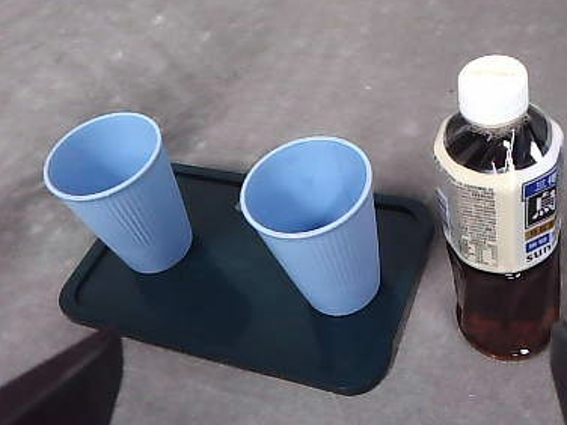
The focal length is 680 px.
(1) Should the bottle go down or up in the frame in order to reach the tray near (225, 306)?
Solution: down
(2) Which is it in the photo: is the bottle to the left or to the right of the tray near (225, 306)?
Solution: right
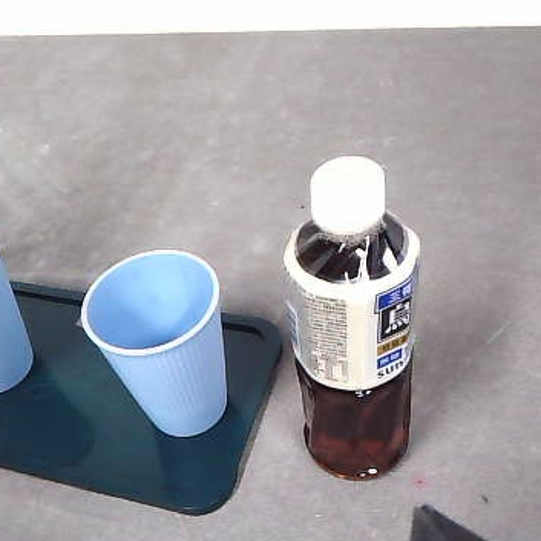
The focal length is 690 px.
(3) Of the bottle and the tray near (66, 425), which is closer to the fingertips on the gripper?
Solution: the bottle
